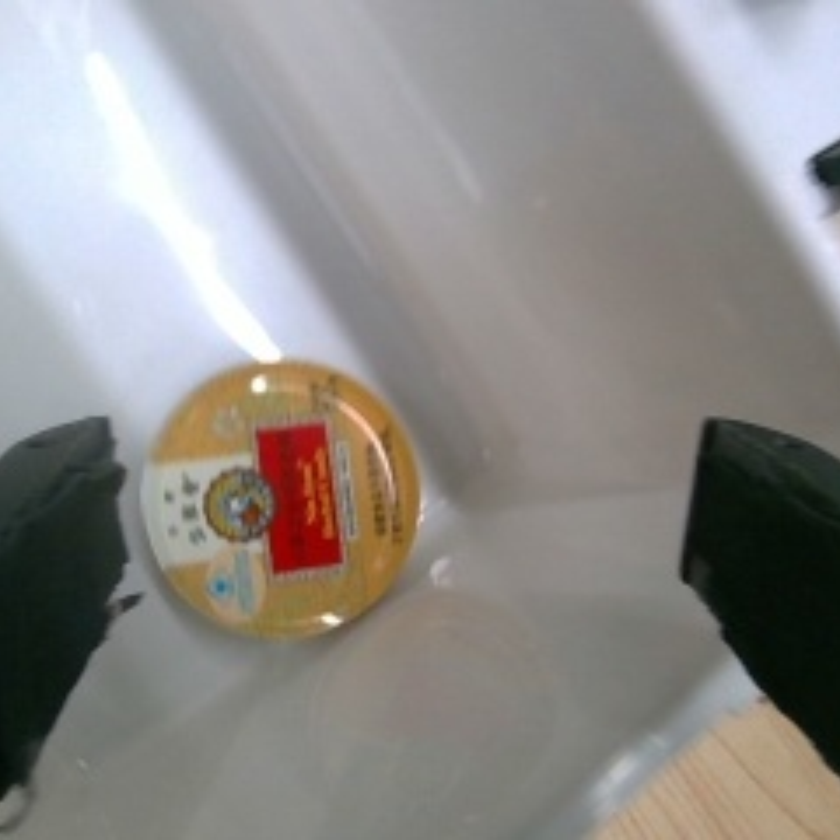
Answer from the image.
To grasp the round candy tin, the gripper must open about 7.2 cm.
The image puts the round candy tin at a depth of 20.1 cm.
